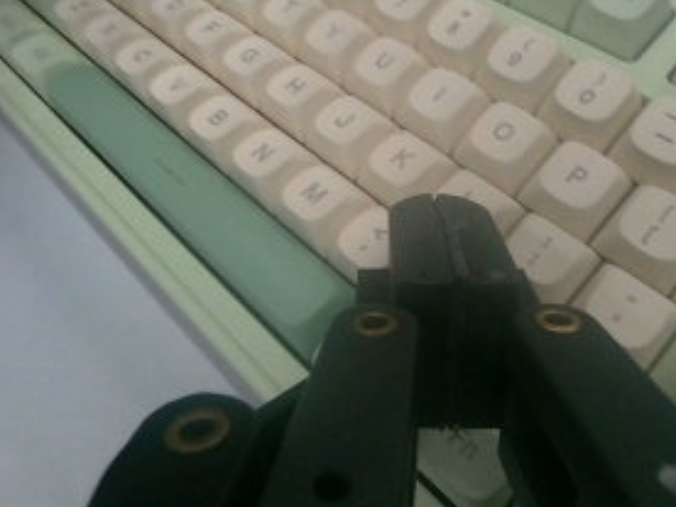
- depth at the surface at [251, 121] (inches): 5.4
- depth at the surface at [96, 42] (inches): 6.4
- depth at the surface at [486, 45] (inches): 5.0
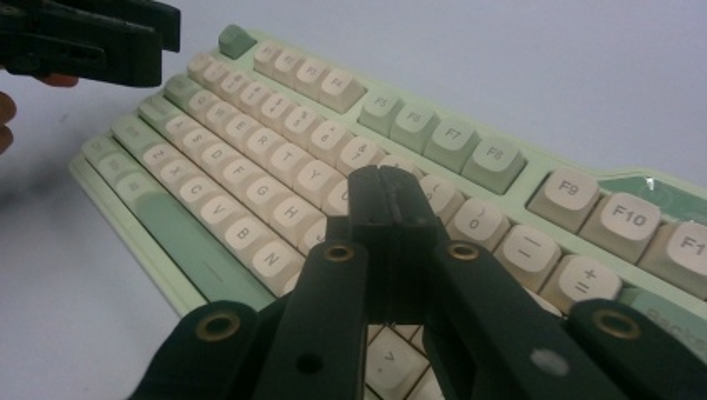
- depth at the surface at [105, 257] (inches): 7.3
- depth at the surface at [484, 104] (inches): 7.8
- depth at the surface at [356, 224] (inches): 3.2
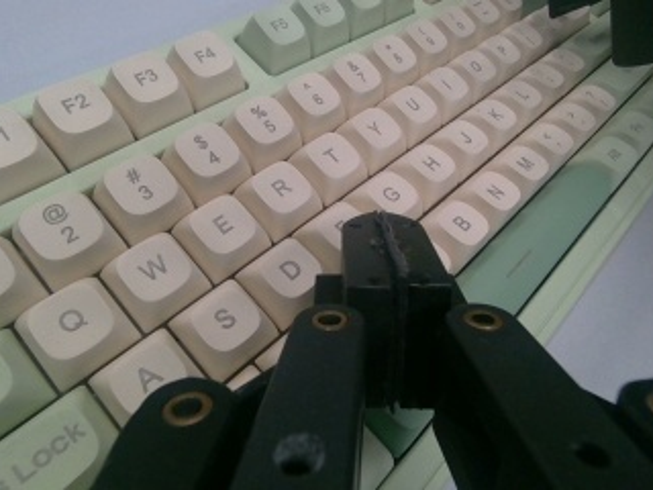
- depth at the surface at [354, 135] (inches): 5.0
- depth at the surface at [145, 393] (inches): 3.2
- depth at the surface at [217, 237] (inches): 3.9
